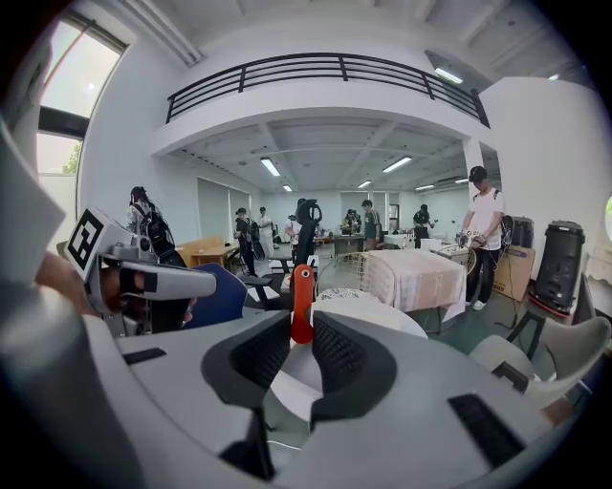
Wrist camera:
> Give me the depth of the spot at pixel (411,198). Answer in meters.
Approximately 4.654 meters
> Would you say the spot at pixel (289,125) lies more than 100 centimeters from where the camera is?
Yes
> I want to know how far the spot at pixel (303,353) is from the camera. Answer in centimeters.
Approximately 33.3 centimeters
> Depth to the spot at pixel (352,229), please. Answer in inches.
Approximately 163.5 inches
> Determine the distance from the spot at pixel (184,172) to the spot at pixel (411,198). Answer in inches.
Approximately 276.7 inches
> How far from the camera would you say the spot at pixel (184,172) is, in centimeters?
Approximately 235.7 centimeters
